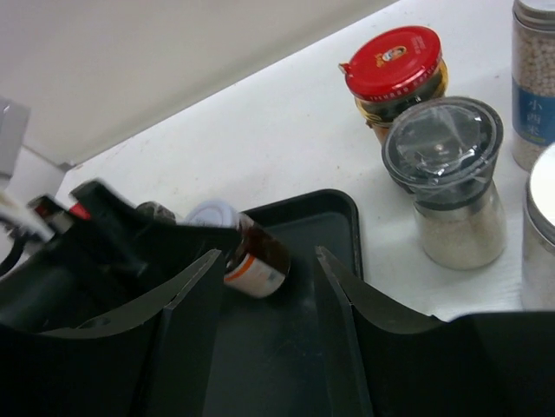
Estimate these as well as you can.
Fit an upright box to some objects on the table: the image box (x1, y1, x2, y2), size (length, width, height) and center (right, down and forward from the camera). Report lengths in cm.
clear glass jar: [382, 97, 506, 269], [5.8, 5.8, 13.2], [12.2, -0.6, 23.3] cm

